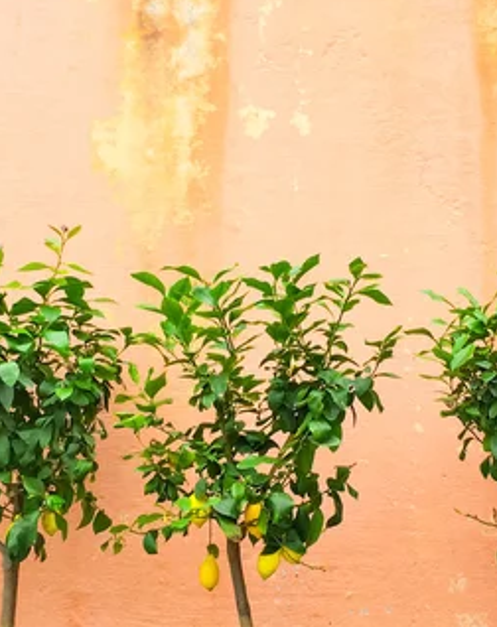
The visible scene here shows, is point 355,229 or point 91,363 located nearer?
point 91,363

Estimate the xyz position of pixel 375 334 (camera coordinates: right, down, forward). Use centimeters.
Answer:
(41, 7, 346)

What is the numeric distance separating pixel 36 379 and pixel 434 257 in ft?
4.49

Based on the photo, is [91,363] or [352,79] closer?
[91,363]

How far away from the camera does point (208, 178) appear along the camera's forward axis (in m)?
3.58

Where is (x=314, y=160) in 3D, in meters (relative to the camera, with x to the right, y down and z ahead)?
(0.22, -0.50, 3.57)

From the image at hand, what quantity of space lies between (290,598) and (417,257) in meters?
1.18

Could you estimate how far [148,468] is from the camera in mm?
2870

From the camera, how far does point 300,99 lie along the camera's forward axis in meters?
3.60

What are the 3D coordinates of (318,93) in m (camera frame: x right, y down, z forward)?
(0.23, -0.73, 3.60)

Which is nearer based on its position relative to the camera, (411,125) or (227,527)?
(227,527)

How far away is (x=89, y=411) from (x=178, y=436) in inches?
11.2

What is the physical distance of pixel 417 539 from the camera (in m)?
3.38

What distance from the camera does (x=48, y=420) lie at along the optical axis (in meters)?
2.83

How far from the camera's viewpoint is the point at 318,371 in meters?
2.80

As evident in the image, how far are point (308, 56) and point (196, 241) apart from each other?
0.73 m

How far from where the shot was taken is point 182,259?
355 cm

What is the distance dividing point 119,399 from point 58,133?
118 centimetres

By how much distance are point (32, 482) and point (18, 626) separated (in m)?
0.89

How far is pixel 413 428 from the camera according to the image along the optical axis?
3.42 metres

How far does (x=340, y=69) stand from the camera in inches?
142
